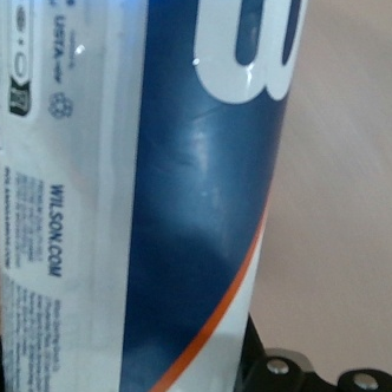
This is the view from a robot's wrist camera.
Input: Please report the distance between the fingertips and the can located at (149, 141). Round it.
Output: The gap is 10cm.
